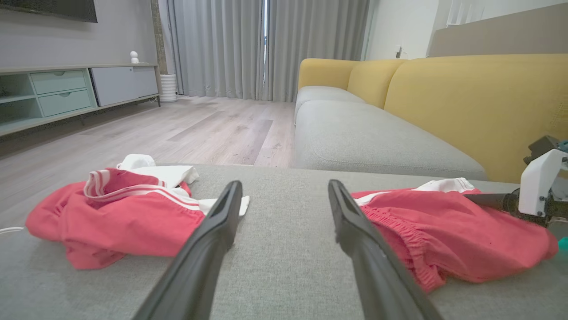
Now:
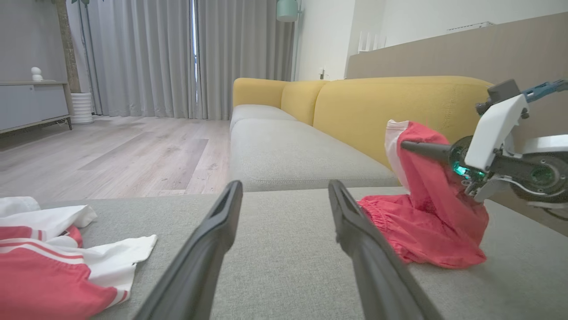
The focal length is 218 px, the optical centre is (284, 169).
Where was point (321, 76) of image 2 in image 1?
[397, 54]
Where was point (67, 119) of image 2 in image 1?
[157, 97]
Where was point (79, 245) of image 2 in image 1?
[190, 197]
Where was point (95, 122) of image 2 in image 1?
[178, 101]
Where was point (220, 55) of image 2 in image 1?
[289, 35]
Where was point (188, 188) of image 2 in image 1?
[256, 164]
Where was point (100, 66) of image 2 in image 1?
[183, 49]
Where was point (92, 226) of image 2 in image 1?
[195, 183]
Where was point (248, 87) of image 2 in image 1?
[314, 68]
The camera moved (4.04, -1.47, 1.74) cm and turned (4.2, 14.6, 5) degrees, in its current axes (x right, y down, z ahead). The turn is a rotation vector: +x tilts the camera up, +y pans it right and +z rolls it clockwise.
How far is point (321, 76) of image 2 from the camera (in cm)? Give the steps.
In image 1: (397, 54)
Lens distortion: small
With the camera's turn undone = (397, 54) rotated by (-4.2, -14.6, -5) degrees = (323, 76)
Parallax in x = 323 - 321 = 2 px, too small to triangulate
Depth by eye ≈ 230.7 cm
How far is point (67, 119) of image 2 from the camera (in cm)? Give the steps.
In image 1: (157, 97)
Lens distortion: too large to triangulate
Depth by eye ≈ 218.7 cm
